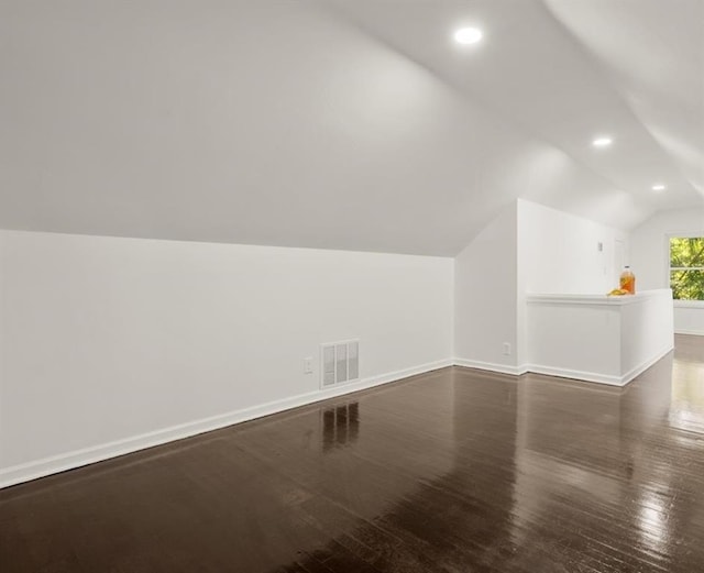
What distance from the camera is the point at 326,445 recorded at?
2.90 meters

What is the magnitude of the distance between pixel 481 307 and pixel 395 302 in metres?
1.21

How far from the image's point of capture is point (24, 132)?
77.4 inches

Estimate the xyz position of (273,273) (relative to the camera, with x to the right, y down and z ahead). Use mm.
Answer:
(-654, -110, 3621)

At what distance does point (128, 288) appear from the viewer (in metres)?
2.80

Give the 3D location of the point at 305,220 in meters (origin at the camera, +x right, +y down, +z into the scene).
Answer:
(-0.38, -0.53, 3.53)

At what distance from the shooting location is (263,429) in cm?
322

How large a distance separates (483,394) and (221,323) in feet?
8.30

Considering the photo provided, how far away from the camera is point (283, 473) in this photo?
2488mm

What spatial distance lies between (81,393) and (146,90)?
179 cm

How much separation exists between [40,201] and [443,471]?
8.74ft

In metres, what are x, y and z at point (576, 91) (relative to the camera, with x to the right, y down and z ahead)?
(1.62, -1.41, 3.14)

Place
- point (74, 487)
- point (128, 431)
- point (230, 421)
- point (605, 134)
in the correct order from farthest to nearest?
1. point (605, 134)
2. point (230, 421)
3. point (128, 431)
4. point (74, 487)

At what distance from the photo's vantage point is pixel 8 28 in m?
1.62

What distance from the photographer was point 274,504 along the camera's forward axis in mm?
2152

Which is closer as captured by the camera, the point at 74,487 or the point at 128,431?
the point at 74,487

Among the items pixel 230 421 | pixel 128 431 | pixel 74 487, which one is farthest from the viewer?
pixel 230 421

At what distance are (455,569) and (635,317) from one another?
171 inches

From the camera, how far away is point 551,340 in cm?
498

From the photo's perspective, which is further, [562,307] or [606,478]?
[562,307]

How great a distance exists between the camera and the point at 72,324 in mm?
2582

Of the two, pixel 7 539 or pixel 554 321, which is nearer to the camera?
pixel 7 539

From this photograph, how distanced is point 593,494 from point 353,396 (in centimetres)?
226
